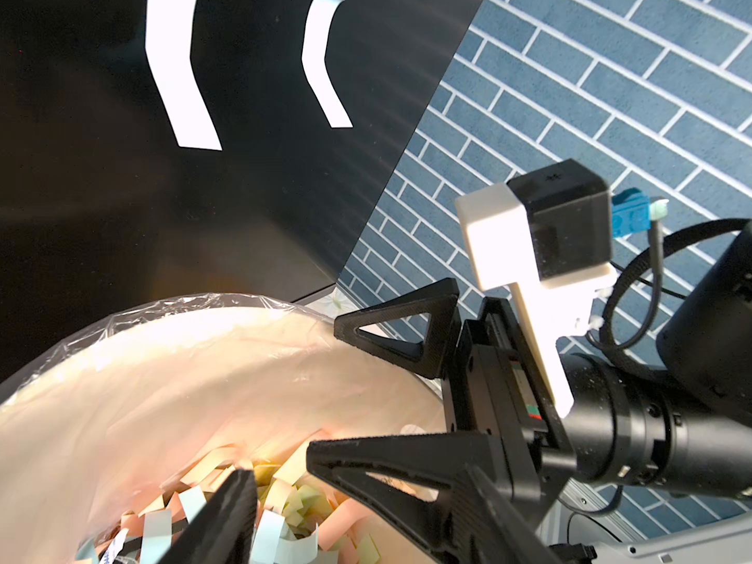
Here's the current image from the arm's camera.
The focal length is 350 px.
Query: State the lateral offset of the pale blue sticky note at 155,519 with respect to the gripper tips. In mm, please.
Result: My estimate is 150 millimeters to the left.
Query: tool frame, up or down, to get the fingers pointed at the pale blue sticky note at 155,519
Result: It's down.
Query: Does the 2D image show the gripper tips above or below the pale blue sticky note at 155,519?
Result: The gripper tips appear above the pale blue sticky note at 155,519 in the 2D image.
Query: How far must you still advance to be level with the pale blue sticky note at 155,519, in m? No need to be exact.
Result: About 0.09 meters.
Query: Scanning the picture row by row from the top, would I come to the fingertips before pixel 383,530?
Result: Yes.
